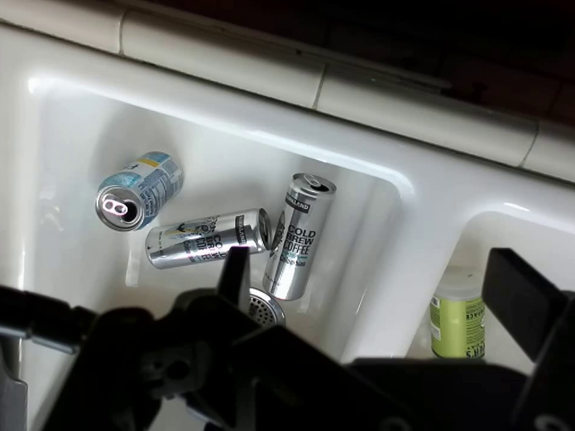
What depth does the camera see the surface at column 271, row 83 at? 32.3 centimeters
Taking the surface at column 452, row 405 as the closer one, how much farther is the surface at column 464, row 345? 48.4 centimeters
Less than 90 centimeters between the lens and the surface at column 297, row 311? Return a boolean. true
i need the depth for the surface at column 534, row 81 110.7 centimeters
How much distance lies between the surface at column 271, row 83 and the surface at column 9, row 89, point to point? 21.6 centimeters
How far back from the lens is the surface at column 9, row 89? 35.4 centimeters
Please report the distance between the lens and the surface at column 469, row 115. 31.1 centimeters
